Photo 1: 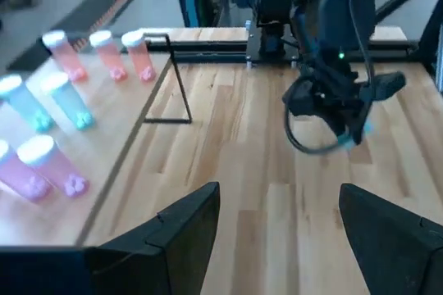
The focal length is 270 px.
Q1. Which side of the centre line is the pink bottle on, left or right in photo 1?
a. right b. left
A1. b

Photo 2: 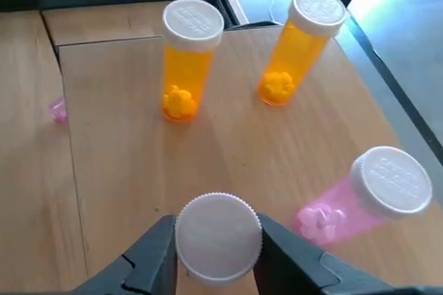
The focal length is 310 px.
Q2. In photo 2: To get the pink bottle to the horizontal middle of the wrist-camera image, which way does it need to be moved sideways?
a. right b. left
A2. b

